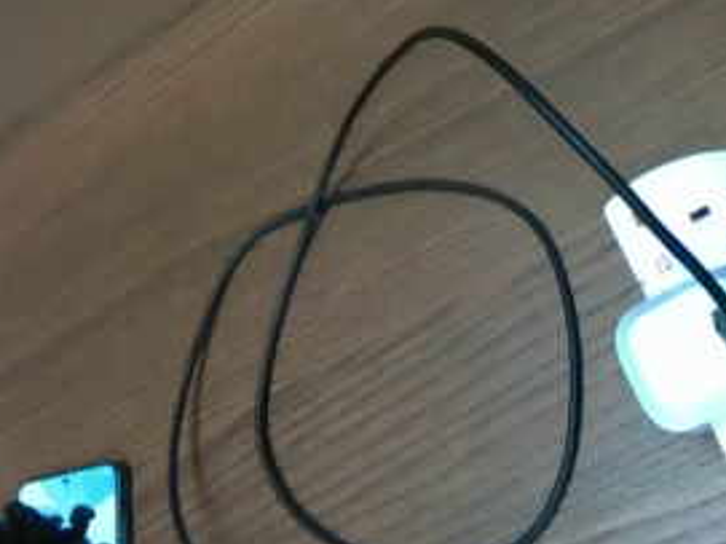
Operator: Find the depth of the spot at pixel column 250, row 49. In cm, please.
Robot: 52.9 centimetres, roughly.
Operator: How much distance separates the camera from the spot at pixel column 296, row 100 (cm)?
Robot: That's 50.2 centimetres.
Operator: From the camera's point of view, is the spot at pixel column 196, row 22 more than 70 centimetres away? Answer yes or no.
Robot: no
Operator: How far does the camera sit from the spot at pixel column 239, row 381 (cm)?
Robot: The spot at pixel column 239, row 381 sits about 47.5 centimetres away.
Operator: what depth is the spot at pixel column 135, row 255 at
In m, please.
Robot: 0.538 metres or so.
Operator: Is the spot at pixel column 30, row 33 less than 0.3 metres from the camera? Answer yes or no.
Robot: no
